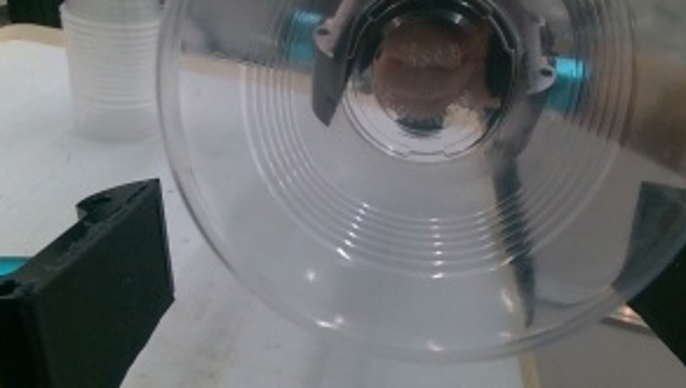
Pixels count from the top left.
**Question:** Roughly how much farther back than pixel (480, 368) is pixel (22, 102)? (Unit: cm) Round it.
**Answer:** About 18 centimeters.

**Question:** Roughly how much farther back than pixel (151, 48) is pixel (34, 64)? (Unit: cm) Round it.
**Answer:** About 14 centimeters.

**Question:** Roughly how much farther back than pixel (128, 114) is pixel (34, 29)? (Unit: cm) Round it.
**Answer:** About 22 centimeters.

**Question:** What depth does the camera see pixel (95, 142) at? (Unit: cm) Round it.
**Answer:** About 40 centimeters.

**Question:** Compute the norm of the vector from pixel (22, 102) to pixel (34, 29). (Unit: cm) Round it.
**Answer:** About 23 centimeters.

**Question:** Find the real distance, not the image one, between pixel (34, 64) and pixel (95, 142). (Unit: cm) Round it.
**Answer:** About 19 centimeters.

